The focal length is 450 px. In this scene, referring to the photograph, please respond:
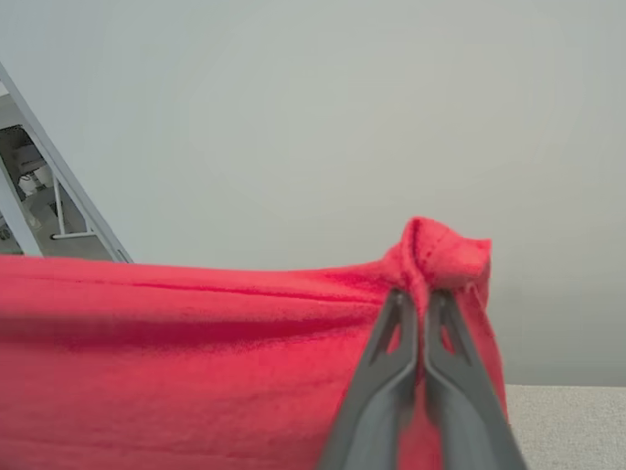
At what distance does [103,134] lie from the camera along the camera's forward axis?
0.783 metres

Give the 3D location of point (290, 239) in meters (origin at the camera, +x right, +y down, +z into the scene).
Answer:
(-0.034, 0.007, 0.751)

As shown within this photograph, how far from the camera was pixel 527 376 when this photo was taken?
706 millimetres

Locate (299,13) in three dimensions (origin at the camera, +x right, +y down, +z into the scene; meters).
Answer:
(-0.014, -0.256, 0.539)

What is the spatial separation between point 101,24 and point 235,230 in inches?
13.23

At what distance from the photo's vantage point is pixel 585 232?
20.90 inches

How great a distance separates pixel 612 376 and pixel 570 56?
0.505 m

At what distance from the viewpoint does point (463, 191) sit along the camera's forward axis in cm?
57.5

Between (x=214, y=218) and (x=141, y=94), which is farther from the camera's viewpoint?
(x=214, y=218)

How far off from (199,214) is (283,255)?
0.156 metres

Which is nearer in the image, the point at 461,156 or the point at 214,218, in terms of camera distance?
the point at 461,156

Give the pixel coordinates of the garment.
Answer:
[95, 384]

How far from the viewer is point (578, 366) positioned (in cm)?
65.1

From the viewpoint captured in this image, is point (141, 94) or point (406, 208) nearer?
point (406, 208)

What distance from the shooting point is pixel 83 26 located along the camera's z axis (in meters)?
0.673

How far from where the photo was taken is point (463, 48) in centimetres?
48.1

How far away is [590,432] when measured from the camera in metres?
0.390

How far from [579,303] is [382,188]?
0.333m
